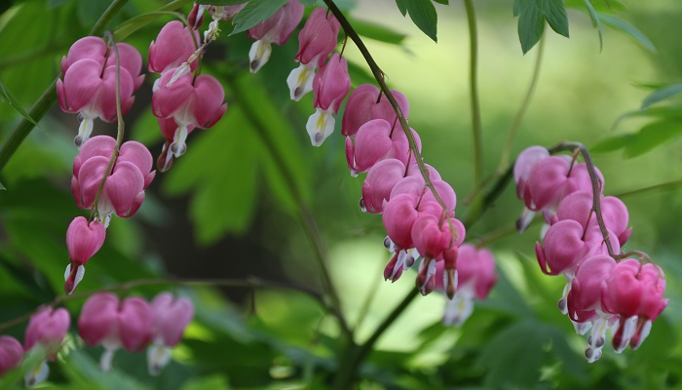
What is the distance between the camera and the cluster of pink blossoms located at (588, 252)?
approx. 0.372 m

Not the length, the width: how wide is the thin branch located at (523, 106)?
approx. 0.003 m

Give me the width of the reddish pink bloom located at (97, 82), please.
approx. 0.024 m

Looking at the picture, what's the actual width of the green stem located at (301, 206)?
approx. 0.004 m

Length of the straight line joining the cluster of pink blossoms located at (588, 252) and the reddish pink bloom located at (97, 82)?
approx. 0.148 m

